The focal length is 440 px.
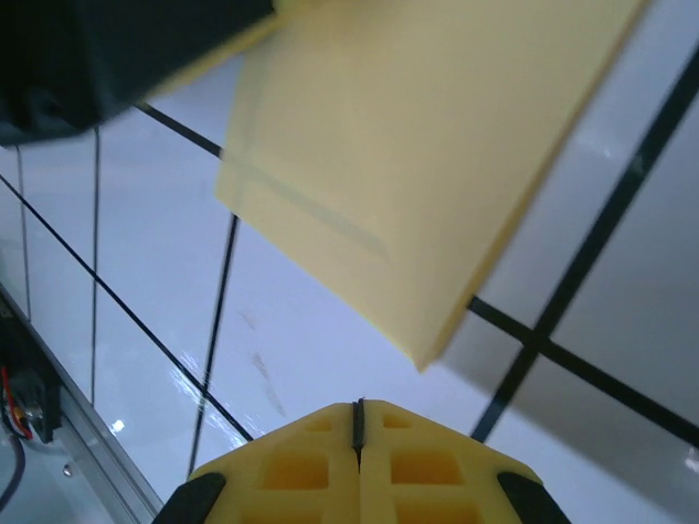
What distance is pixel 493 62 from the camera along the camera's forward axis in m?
0.09

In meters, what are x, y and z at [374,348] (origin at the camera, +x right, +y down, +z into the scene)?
(0.007, 0.024, 0.122)

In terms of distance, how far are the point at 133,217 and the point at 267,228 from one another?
0.288ft

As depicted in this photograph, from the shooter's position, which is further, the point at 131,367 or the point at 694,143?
the point at 131,367

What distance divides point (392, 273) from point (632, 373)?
56 mm

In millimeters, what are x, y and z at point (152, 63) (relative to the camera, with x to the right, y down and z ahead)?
(-33, -33, 73)

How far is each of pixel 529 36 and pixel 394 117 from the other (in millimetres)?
33

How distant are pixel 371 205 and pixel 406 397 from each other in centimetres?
5.3

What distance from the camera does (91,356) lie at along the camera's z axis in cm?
25.9

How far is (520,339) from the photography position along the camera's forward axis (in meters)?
0.10

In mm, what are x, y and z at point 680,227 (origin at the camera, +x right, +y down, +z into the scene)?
(57, -6, 75)

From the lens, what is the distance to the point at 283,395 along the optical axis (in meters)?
0.15

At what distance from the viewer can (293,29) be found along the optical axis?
117mm

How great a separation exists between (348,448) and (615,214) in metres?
0.06

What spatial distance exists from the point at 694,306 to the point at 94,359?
11.11 inches

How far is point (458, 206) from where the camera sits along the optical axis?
0.323 ft

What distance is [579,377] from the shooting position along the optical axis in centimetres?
9.0

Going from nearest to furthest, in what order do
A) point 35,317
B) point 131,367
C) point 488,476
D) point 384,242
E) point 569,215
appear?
point 488,476 → point 569,215 → point 384,242 → point 131,367 → point 35,317

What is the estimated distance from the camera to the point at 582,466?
0.09m

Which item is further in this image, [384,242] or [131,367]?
[131,367]

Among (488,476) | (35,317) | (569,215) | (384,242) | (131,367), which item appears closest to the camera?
(488,476)

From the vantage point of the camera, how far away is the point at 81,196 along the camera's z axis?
0.728ft

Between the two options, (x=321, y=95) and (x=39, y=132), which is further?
(x=321, y=95)
